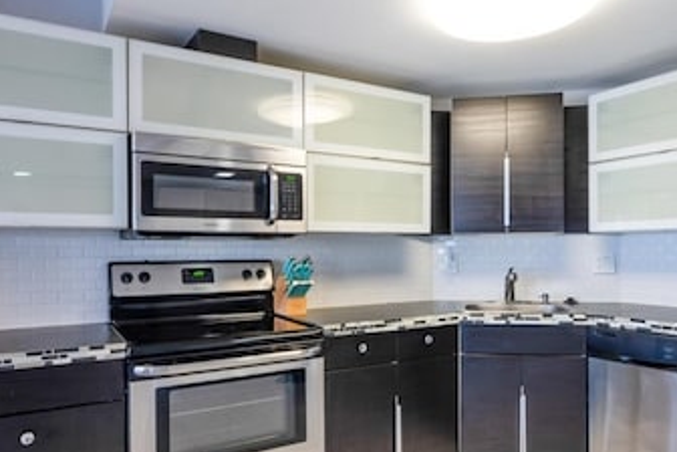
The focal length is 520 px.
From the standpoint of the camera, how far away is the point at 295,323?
94.2 inches

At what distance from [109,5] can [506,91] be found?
2291mm

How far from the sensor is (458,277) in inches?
130

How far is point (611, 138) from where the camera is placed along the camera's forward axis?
8.96ft

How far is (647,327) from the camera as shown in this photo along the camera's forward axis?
226cm

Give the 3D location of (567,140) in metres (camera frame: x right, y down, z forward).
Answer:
(1.32, -0.49, 2.91)

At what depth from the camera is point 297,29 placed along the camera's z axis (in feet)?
7.84

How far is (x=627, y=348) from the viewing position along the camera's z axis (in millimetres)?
2338

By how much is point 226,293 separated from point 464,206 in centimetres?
142

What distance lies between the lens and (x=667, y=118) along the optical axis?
8.13ft

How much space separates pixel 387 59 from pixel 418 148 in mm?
501

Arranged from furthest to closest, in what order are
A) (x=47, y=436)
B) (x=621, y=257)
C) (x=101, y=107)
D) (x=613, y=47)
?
(x=621, y=257) → (x=613, y=47) → (x=101, y=107) → (x=47, y=436)

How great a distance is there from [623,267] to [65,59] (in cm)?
299

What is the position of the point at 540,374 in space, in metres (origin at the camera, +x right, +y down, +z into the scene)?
(1.04, 0.76, 2.53)

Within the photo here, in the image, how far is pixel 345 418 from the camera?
2331 mm

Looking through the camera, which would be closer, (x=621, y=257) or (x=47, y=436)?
(x=47, y=436)

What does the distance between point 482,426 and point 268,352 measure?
4.06ft

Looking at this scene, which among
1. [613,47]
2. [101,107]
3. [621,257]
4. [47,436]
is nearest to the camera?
[47,436]

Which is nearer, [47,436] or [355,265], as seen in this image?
[47,436]

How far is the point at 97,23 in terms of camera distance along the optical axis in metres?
2.40

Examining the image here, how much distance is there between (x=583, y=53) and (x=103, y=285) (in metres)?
2.56

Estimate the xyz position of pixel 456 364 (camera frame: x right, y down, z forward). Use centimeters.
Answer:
(62, 72, 263)

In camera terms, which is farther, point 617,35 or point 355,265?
point 355,265
